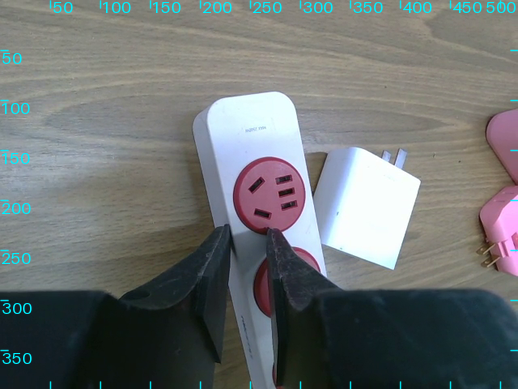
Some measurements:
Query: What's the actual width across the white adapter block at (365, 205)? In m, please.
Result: 0.058 m
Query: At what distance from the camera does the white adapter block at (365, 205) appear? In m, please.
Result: 0.171 m
